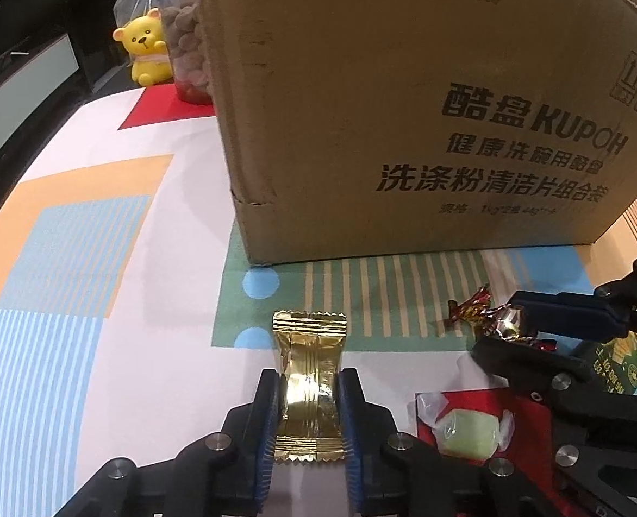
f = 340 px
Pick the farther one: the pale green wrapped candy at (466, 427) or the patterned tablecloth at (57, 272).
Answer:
Given the pale green wrapped candy at (466, 427) and the patterned tablecloth at (57, 272), the farther one from the lens is the patterned tablecloth.
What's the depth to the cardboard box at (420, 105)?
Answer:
The cardboard box at (420, 105) lies at roughly 90 mm from the camera.
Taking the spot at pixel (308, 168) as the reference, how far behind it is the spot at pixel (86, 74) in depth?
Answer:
The extra depth of the spot at pixel (86, 74) over the spot at pixel (308, 168) is 1008 mm.
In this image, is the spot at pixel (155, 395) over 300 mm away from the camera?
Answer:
no
